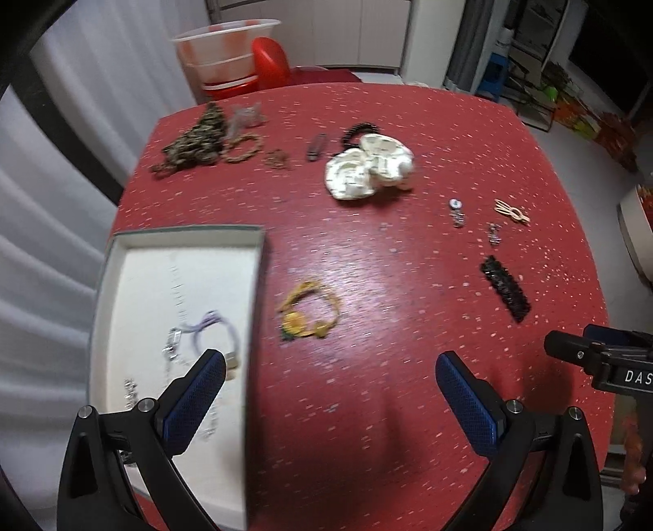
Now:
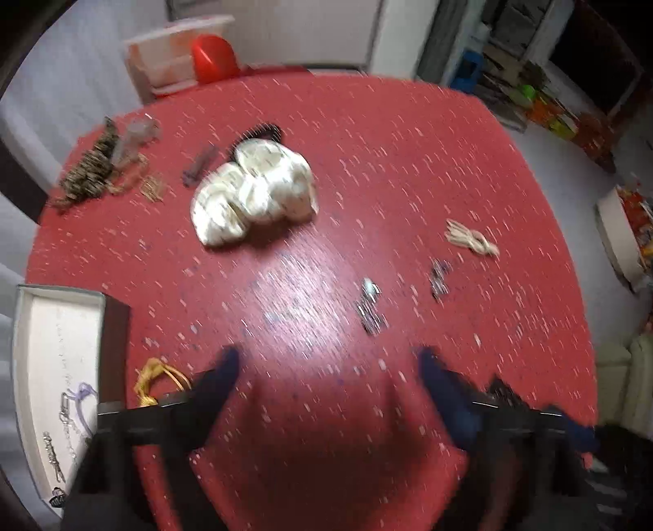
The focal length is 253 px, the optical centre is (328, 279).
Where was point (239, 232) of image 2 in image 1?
[371, 192]
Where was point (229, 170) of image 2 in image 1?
[351, 152]
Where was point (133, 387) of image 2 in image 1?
[274, 307]
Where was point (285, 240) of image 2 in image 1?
[396, 202]
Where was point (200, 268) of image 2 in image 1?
[336, 216]
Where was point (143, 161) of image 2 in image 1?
[259, 139]
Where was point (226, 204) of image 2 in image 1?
[366, 172]
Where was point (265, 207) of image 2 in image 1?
[396, 176]
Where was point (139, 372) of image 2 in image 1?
[282, 294]
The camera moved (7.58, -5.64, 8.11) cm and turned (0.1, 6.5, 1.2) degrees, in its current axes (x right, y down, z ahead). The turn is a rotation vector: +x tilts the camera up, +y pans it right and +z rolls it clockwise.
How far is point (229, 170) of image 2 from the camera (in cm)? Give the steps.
Match in image 1: (351, 152)
Lens distortion: too large to triangulate
Depth ≈ 17.8 cm
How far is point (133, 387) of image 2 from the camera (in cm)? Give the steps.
Match in image 1: (274, 307)
Lens distortion: too large to triangulate
Depth ≈ 14.0 cm
